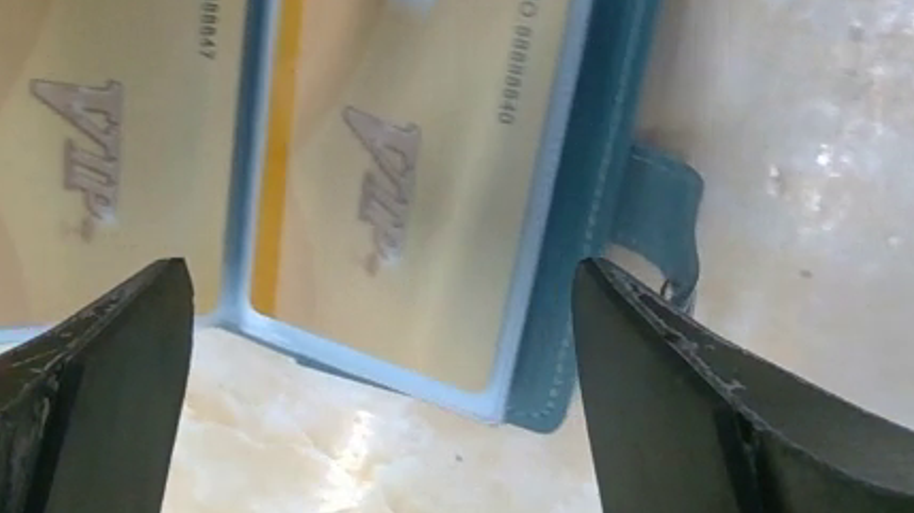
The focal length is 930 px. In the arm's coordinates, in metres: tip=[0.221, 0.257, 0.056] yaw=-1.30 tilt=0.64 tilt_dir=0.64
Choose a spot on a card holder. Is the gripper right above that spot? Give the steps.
Card holder: pixel (333, 269)
Spot straight below the gripper: (417, 223)
Gap right in the picture ≈ -0.018 m
Gap up in the picture ≈ -0.013 m
Picture right, in the arm's axes = (cos(yaw), sin(yaw)) = (cos(-1.30), sin(-1.30)) = (0.267, -0.964)
Picture up, in the arm's axes = (-sin(yaw), cos(yaw)) = (0.964, 0.267)
Move = gap right × picture right + gap up × picture up = -0.018 × (0.267, -0.964) + (-0.013) × (0.964, 0.267) = (-0.017, 0.014) m
Goal = tip + move = (0.221, 0.257) + (-0.017, 0.014) = (0.204, 0.271) m
Distance to move = √((-0.017)² + 0.014²) = 0.022 m
Lined up (within 0.02 m)? 0.022 ≥ 0.02, so no
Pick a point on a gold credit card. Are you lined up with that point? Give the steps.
Gold credit card: pixel (82, 5)
Spot straight below the gripper: (417, 223)
Gap right in the picture ≈ -0.056 m
Gap up in the picture ≈ 0.041 m
Picture right, in the arm's axes = (cos(yaw), sin(yaw)) = (cos(-1.30), sin(-1.30)) = (0.267, -0.964)
Picture up, in the arm's axes = (-sin(yaw), cos(yaw)) = (0.964, 0.267)
Move = gap right × picture right + gap up × picture up = -0.056 × (0.267, -0.964) + 0.041 × (0.964, 0.267) = (0.025, 0.065) m
Goal = tip + move = (0.221, 0.257) + (0.025, 0.065) = (0.246, 0.322) m
Distance to move = √(0.025² + 0.065²) = 0.070 m
Lined up (within 0.02 m)? 0.070 ≥ 0.02, so no
